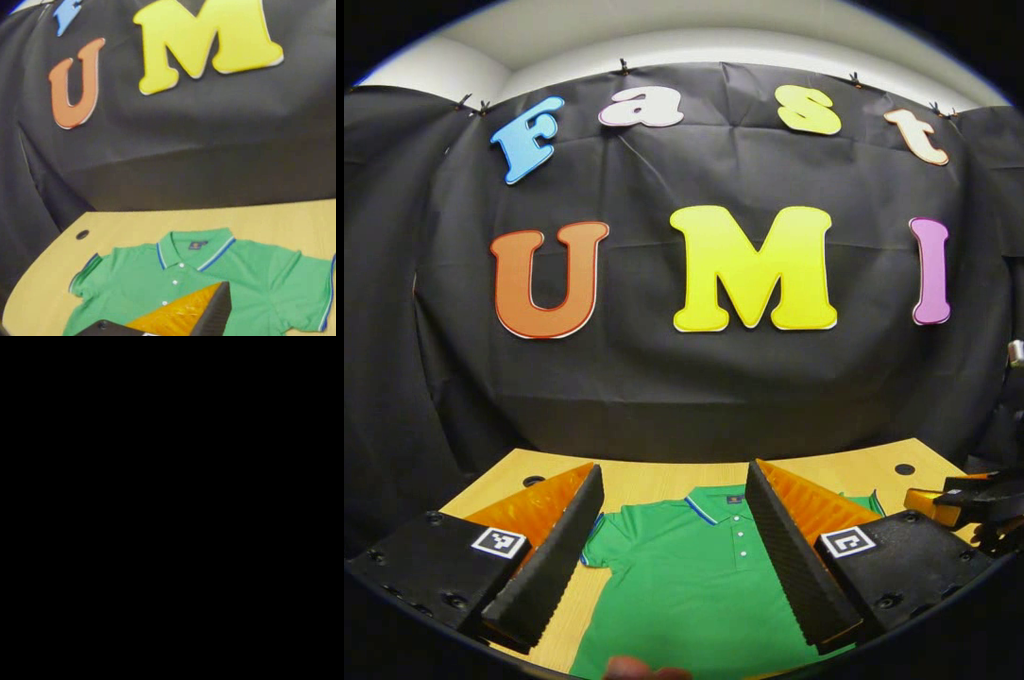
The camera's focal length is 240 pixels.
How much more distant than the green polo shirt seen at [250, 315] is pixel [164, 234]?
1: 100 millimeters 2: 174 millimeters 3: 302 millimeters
3
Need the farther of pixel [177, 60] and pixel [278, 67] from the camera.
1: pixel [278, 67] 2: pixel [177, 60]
2
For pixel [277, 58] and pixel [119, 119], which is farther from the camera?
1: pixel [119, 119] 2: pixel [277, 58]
1
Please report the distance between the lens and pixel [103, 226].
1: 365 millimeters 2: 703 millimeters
2
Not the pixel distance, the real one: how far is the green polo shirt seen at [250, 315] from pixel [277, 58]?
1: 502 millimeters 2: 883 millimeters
1
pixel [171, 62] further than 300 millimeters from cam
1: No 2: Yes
2
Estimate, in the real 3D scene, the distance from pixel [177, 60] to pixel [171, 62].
20 millimeters.
